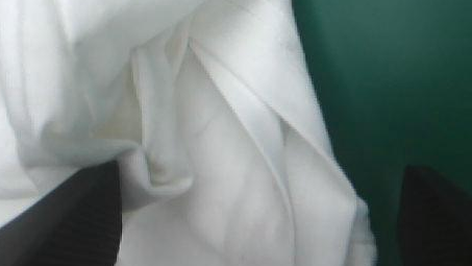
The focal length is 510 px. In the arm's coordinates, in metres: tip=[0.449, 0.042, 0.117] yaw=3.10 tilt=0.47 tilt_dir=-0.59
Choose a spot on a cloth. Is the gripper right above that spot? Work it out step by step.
Cloth: at (96, 31)
Where the gripper would land: (274, 187)
Error right in the picture ≈ -0.031 m
Error up in the picture ≈ 0.040 m
Picture right, in the arm's axes = (cos(yaw), sin(yaw)) = (cos(3.10), sin(3.10)) = (-0.999, 0.042)
Picture up, in the arm's axes = (-sin(yaw), cos(yaw)) = (-0.042, -0.999)
Move = error right × picture right + error up × picture up = -0.031 × (-0.999, 0.042) + 0.040 × (-0.042, -0.999) = (0.029, -0.041) m
Goal = tip + move = (0.449, 0.042) + (0.029, -0.041) = (0.478, 0.001) m
Distance to move = √(0.029² + (-0.041)²) = 0.050 m
Lined up (within 0.02 m)? 0.050 ≥ 0.02, so no
